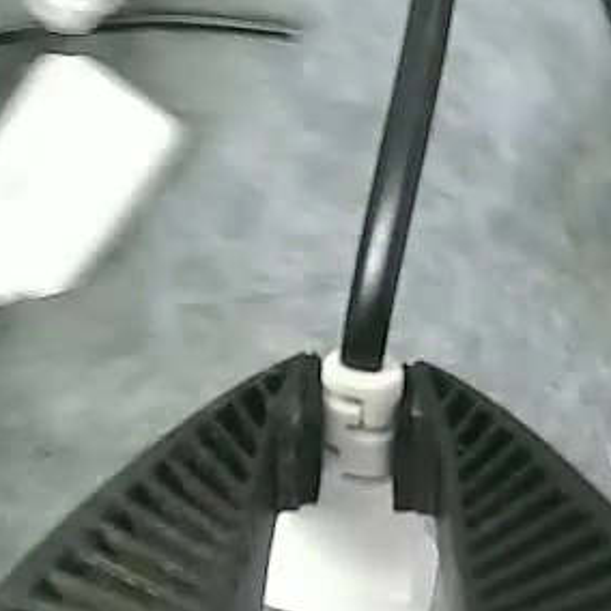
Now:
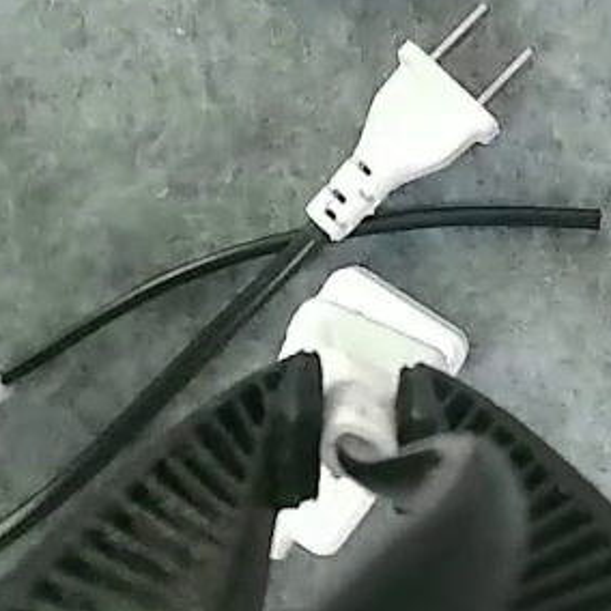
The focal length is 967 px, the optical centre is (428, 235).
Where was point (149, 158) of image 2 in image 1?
out of view
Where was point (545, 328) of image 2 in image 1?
[247, 125]
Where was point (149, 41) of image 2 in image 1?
out of view
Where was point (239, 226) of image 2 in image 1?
out of view
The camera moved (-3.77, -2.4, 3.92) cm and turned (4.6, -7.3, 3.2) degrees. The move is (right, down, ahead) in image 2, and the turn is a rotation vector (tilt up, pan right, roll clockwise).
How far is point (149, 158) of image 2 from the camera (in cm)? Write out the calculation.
Same point in image 1: out of view, so can't triangulate
Depth by eye ≈ 20.2 cm
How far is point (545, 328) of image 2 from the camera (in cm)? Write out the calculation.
Same point in image 1: (247, 125)
Lens distortion: small
With the camera's turn undone = (247, 125) rotated by (-4.6, 7.3, -3.2) degrees = (369, 211)
Parallax in x = 369 − 545 = -176 px
Pixels from centre = 369 − 428 = -59 px
Depth = (focal length × move right − pixels from centre × move ahead) / parallax = (967 × (-3.77) − (-59) × 3.92) / (-176) = (-3645.59 − (-231.28)) / (-176) = -3414.31 / (-176) = 19.4 cm
